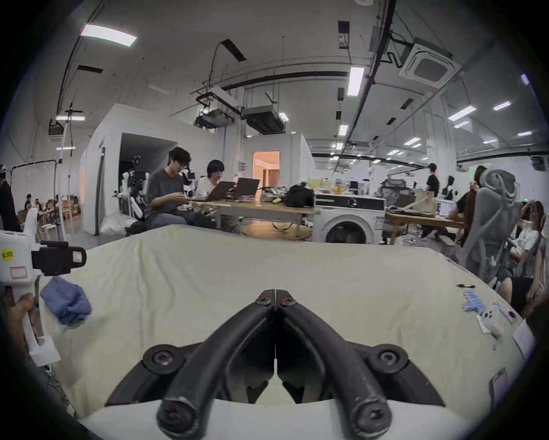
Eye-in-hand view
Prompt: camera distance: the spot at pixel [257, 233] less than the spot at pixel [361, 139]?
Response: Yes.

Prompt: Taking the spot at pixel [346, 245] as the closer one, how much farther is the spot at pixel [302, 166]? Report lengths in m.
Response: About 5.39 meters.

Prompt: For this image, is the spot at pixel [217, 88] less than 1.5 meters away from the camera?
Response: No.

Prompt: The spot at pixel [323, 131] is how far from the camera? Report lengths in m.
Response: About 7.00 meters.

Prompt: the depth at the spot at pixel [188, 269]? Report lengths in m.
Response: About 0.53 meters.

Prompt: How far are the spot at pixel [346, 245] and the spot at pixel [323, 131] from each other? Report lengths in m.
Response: About 7.82 meters.

